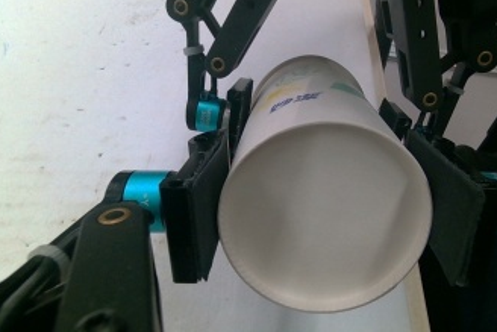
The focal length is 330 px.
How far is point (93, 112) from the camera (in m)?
0.239
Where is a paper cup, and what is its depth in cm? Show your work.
Position in the image: (325, 206)
Edges: (229, 256), (393, 134)
Size in the image = √((393 − 229)² + (256 − 134)²) = 204 px
Physical size ≈ 5.0 cm
Distance from the camera = focal length × physical size / size in the image = 330 × 5.0 / 204 = 8.1 cm
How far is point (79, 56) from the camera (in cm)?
26.8
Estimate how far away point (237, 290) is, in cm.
18.4
